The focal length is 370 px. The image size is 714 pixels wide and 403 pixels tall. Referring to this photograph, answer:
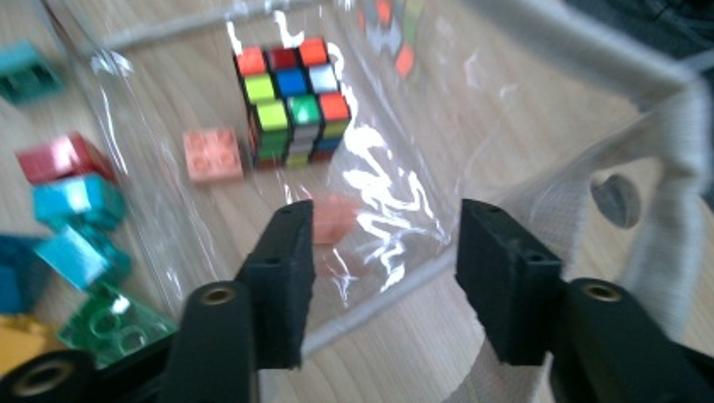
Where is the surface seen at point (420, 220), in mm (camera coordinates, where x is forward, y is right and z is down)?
(268, 46, 13)

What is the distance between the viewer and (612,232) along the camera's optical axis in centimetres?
30.4

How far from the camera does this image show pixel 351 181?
0.26 metres

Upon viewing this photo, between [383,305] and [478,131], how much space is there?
163mm

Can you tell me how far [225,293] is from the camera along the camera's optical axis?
69mm

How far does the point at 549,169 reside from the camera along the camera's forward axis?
308mm

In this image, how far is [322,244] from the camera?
246 mm

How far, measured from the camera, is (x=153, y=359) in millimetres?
62

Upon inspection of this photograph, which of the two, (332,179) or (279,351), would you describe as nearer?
(279,351)

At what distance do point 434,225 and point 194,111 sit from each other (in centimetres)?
18.6

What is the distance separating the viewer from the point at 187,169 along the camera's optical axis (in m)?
0.22

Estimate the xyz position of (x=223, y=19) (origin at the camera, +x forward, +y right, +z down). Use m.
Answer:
(0.279, -0.101, -0.138)

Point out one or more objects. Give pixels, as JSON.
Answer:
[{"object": "bag", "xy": [663, 184]}]

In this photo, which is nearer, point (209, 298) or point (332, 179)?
point (209, 298)

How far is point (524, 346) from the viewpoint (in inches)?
2.83

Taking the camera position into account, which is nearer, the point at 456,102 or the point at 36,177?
the point at 36,177

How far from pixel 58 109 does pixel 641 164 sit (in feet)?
1.51

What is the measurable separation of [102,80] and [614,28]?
169.6 centimetres
